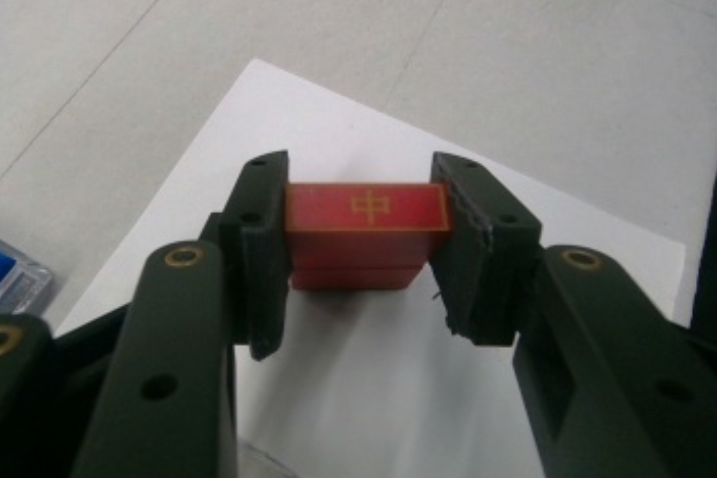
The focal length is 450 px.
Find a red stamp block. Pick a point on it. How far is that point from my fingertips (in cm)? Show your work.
Where the fingertips would meet: pixel (348, 213), depth ≈ 10.8 cm
Red stamp block: pixel (366, 235), depth ≈ 9.4 cm
Forward = object depth - fingertip depth = 9.4 - 10.8 = -1.4 cm
Right of the fingertips ≈ 0.3 cm
Down from the fingertips ≈ 0.5 cm
Distance = √(forward² + right² + down²) = √((-1.4)² + 0.3² + 0.5²) = 1.5 cm
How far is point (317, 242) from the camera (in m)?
0.10
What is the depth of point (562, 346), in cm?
6.6
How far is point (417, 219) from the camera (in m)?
0.10
